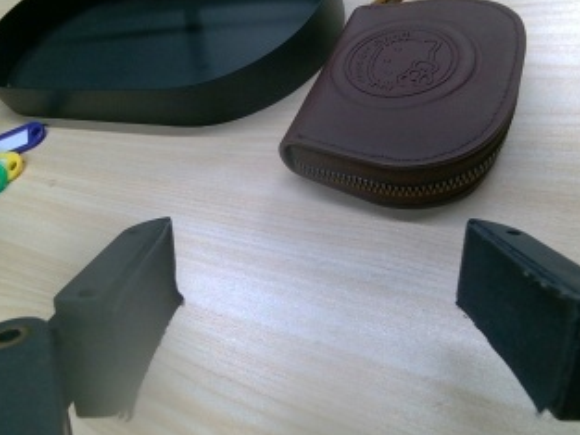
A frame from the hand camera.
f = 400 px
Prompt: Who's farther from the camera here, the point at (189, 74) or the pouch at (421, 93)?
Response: The point at (189, 74)

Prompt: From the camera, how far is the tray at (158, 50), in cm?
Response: 28.5 centimetres

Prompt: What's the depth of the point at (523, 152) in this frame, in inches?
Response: 6.5 inches

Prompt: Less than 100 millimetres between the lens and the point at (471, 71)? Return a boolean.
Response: False

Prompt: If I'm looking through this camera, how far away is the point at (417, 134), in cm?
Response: 15.3 centimetres

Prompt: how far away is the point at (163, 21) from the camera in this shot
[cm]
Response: 30.7 centimetres

